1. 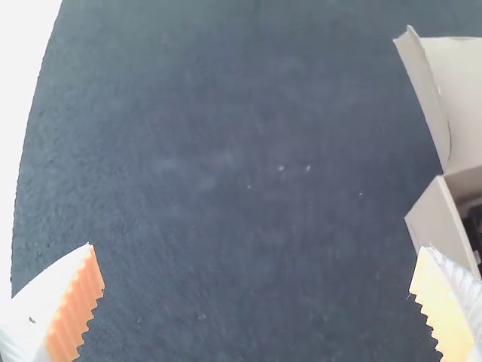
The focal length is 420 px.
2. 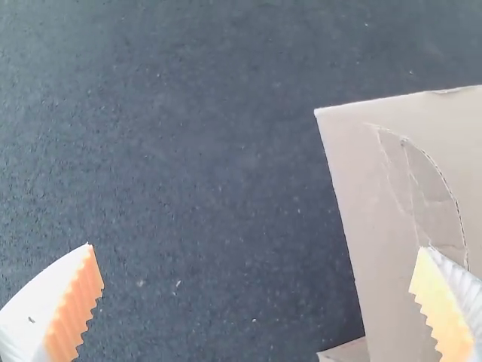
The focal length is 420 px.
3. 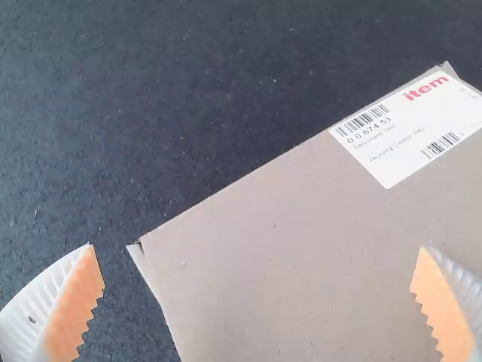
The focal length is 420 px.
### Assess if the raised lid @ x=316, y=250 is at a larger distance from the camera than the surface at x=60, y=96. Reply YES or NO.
NO

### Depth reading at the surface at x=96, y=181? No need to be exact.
Around 262 mm

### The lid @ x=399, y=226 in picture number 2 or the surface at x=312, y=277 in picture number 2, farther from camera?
The surface at x=312, y=277 in picture number 2

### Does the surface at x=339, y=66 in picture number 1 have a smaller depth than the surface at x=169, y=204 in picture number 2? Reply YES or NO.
NO

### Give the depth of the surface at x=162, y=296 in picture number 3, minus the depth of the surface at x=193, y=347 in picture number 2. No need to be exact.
-94 mm

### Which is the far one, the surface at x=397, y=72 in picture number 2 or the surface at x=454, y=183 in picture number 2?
The surface at x=397, y=72 in picture number 2

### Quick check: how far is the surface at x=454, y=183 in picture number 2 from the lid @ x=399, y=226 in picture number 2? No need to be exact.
Around 41 mm

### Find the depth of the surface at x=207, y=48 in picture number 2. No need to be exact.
Around 324 mm

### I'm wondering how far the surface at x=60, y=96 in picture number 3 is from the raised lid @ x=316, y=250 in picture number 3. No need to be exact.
Around 227 mm

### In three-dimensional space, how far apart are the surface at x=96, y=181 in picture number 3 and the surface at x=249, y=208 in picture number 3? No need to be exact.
Around 142 mm

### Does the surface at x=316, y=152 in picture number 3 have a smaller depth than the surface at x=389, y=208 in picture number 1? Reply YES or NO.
YES

